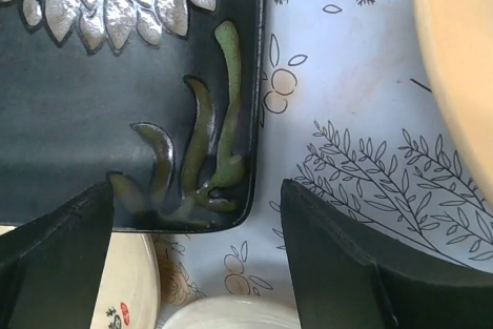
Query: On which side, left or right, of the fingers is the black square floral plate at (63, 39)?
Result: Left.
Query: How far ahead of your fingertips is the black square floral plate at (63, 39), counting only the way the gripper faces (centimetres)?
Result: 5.2 cm.
